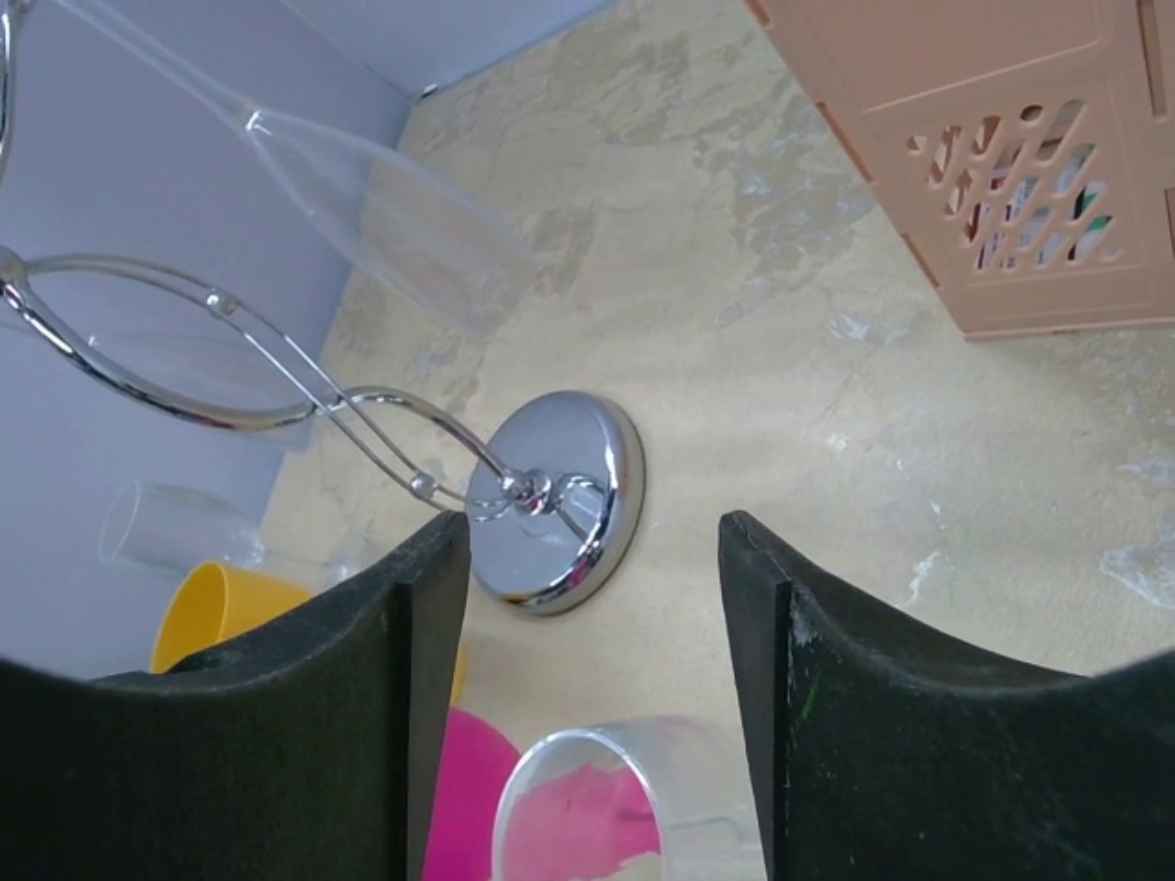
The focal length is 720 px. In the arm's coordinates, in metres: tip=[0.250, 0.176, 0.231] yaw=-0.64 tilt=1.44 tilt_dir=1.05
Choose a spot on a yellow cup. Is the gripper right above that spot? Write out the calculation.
Yellow cup: pixel (250, 604)
Where the gripper would land: (941, 679)
Offset right in the image ~ -0.292 m
Offset up in the image ~ 0.053 m
Image right, in the arm's axes = (cos(yaw), sin(yaw)) = (cos(-0.64), sin(-0.64)) = (0.802, -0.597)
Image up, in the arm's axes = (-sin(yaw), cos(yaw)) = (0.597, 0.802)
Move = offset right * image right + offset up * image up = -0.292 * (0.802, -0.597) + 0.053 * (0.597, 0.802) = (-0.203, 0.217) m
Goal = tip + move = (0.250, 0.176) + (-0.203, 0.217) = (0.047, 0.393) m
Length of the move = sqrt((-0.203)**2 + 0.217**2) = 0.297 m
Lined up (within 0.02 m)? 0.297 >= 0.02, so no
